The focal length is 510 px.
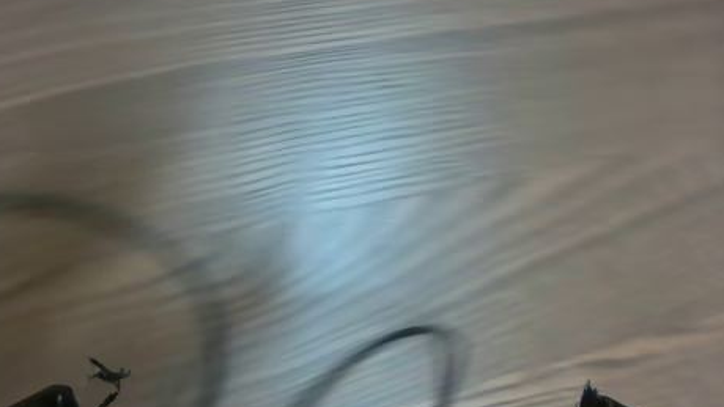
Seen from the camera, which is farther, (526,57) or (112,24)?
(526,57)

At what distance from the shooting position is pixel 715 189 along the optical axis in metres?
0.359

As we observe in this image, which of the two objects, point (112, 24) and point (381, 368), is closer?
point (112, 24)

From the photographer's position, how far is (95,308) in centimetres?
25.2

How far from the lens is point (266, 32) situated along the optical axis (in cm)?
27.9

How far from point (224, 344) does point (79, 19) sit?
0.183 metres

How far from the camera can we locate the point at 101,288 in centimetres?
25.3

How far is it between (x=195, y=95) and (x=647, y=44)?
28.6 centimetres

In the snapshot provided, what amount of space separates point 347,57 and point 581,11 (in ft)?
0.509

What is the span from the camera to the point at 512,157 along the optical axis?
317 millimetres

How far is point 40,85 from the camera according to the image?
0.248 metres

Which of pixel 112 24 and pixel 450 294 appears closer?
pixel 112 24

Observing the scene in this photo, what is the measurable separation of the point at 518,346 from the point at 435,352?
2.18 inches

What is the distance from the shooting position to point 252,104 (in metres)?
0.276

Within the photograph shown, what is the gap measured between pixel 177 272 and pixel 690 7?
1.200ft

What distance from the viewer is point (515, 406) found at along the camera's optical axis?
1.035 ft

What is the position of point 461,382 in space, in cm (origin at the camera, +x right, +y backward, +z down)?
(6.0, -30.6, 10.9)

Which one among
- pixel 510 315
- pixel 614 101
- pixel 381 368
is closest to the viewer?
pixel 381 368

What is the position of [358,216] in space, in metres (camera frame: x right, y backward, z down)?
(-0.003, -0.291, 0.007)

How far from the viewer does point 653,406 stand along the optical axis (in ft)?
1.127

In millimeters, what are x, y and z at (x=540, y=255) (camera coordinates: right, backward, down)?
(110, -322, 33)

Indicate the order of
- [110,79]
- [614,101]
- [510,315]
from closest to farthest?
[110,79], [510,315], [614,101]

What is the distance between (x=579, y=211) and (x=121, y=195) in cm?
27.1
